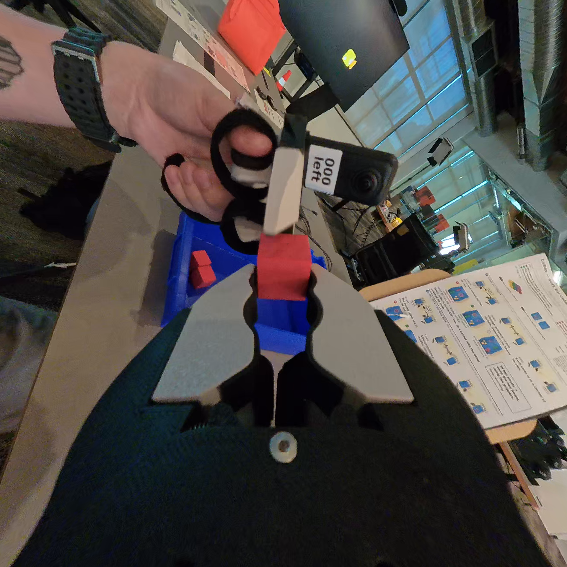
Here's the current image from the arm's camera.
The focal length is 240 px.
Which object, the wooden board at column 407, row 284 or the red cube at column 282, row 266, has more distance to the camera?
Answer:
That's the wooden board.
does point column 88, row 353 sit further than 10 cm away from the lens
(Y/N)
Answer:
Y.
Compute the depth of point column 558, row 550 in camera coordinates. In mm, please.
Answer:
Around 3846 mm.
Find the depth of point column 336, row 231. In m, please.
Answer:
3.55 m or so.
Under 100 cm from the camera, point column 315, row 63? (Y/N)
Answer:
N.
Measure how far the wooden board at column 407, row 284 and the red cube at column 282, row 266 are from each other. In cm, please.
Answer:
Estimated: 52 cm.
